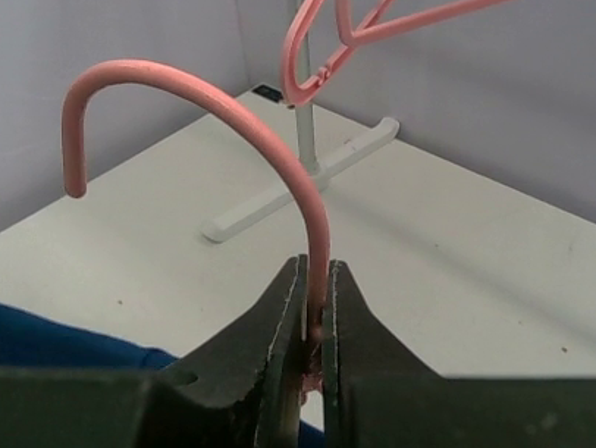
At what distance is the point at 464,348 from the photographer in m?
0.64

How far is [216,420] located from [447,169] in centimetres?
87.0

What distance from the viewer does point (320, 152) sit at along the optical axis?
933 millimetres

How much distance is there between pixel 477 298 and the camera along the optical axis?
2.247ft

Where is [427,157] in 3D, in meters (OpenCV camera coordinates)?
(0.206, -0.104, 0.897)

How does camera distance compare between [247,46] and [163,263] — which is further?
[247,46]

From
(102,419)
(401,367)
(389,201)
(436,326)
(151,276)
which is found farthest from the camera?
(389,201)

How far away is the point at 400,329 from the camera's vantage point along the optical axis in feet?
2.18

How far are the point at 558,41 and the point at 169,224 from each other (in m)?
0.57

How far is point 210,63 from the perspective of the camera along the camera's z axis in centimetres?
104.4

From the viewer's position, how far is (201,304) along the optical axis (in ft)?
2.37

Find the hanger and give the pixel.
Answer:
(317, 238)

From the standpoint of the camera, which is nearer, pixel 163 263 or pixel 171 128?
pixel 163 263

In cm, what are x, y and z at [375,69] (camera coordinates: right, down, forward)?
(12.4, -24.7, 90.9)

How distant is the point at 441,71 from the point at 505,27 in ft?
0.42

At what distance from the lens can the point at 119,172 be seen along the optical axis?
0.94m

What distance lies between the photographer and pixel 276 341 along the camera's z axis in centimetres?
9.3

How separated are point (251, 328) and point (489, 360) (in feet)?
1.91
